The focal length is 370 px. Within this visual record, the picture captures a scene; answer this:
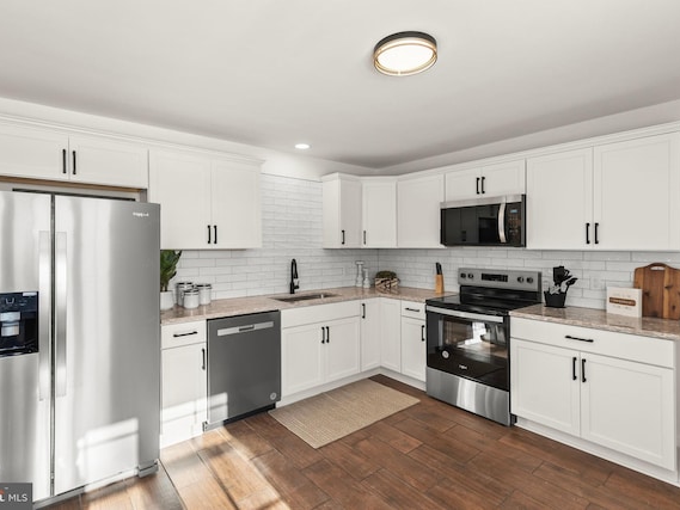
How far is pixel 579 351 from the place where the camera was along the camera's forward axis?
8.71ft

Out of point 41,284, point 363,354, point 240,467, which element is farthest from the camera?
point 363,354

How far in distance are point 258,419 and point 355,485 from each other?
1168 millimetres

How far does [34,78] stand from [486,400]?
4025mm

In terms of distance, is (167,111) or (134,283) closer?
(134,283)

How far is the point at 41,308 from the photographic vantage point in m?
2.01

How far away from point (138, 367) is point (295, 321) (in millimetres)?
1391

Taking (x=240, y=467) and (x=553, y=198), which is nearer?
(x=240, y=467)

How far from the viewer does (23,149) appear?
236cm

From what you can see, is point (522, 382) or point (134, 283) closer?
point (134, 283)

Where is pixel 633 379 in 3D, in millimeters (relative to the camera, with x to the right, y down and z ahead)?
(1917, 811, 2426)

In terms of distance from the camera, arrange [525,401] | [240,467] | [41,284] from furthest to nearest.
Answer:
[525,401]
[240,467]
[41,284]

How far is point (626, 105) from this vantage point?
9.14 feet

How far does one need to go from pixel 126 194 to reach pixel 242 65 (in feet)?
5.32

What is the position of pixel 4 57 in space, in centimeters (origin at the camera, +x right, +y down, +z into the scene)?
(-185, -109, 197)

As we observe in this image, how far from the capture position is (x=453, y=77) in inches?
89.4

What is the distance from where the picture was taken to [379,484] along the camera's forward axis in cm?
231

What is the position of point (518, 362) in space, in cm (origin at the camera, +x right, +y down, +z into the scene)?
(143, 87, 298)

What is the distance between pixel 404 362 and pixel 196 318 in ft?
7.14

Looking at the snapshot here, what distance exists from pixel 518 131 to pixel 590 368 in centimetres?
210

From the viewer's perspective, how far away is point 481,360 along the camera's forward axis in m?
3.20

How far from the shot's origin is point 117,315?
7.43 ft

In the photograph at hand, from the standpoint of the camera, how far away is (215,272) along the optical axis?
11.7 feet
